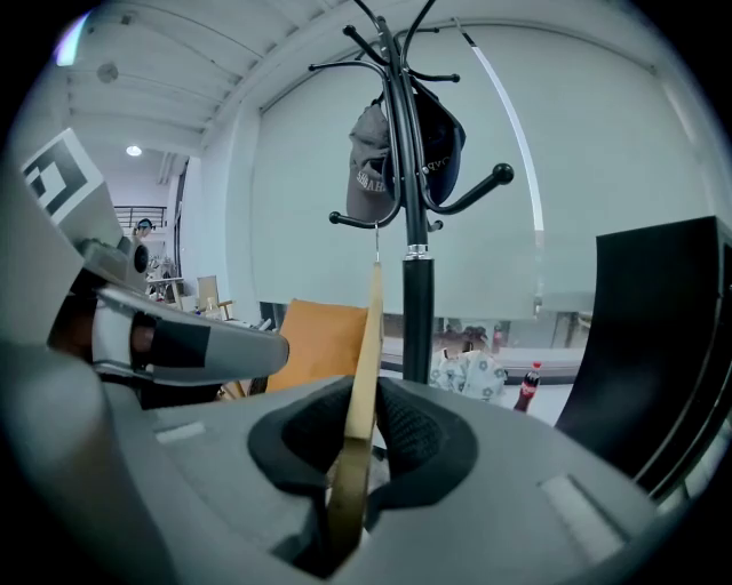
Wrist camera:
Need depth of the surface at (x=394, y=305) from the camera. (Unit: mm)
741 mm
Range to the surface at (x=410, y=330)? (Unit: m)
0.261 m
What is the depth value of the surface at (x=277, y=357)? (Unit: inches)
3.8 in
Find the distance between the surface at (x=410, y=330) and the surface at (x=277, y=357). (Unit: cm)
20.6 cm
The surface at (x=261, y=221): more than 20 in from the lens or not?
yes
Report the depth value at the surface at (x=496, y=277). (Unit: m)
0.549 m
